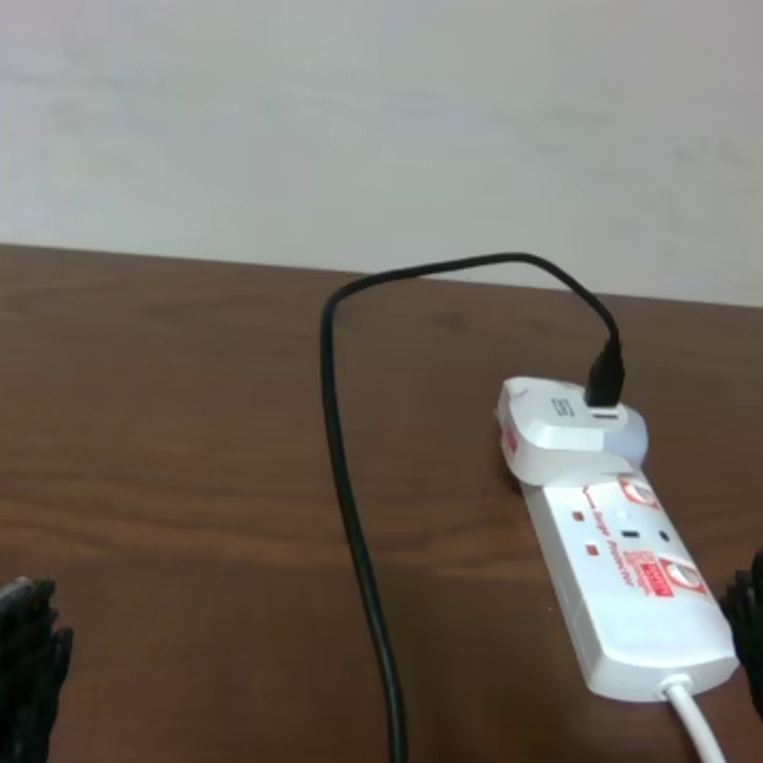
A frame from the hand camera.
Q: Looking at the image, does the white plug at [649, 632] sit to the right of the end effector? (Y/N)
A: Y
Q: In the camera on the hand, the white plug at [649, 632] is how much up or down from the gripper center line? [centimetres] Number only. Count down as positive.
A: 13.2
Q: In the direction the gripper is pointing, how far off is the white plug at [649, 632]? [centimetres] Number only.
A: 13.2
